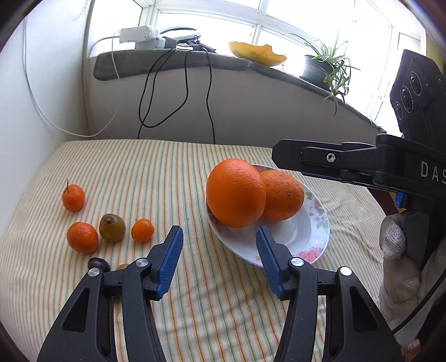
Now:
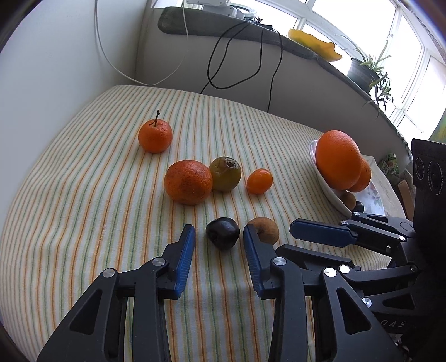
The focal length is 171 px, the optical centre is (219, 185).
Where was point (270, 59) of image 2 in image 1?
[200, 83]
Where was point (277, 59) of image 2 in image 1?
[207, 80]
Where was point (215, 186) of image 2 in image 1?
[106, 238]
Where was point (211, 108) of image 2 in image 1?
[130, 156]
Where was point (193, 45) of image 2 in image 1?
[125, 88]
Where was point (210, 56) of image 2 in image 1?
[142, 95]
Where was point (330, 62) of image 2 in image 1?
[273, 66]
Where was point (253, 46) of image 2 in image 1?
[178, 73]
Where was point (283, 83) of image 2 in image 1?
[220, 103]
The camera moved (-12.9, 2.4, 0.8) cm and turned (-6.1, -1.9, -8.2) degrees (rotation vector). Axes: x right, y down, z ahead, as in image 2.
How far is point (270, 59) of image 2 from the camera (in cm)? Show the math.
Match in image 1: (200, 83)
Lens distortion: too large to triangulate
Depth by eye ≈ 34.3 cm
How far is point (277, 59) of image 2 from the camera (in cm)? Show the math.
Match in image 1: (207, 80)
Lens distortion: too large to triangulate
Depth by eye ≈ 34.1 cm
